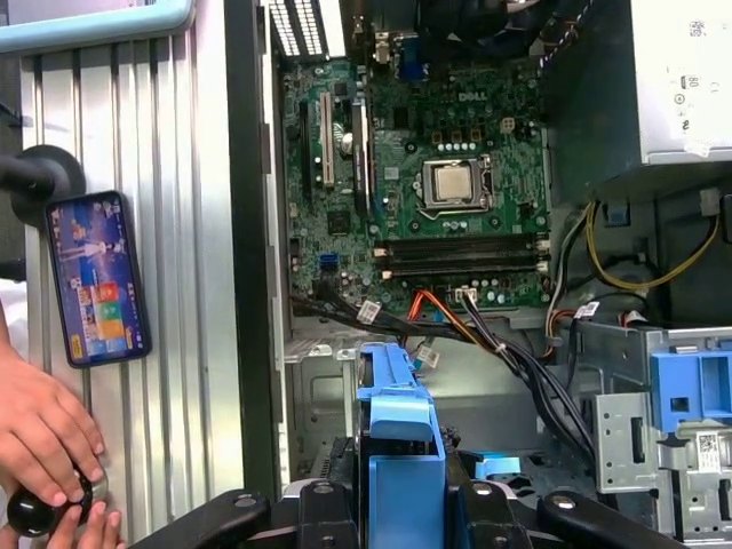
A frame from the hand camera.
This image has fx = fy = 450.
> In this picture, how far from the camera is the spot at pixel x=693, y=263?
37.7 centimeters
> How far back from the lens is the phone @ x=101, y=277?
43.7 centimeters
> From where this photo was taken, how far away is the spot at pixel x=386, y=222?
42.7 centimeters
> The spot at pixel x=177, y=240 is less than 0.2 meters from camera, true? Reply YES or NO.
NO
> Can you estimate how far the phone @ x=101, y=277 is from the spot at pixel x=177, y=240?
8.0 centimeters
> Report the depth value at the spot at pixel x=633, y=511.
29.5 centimeters
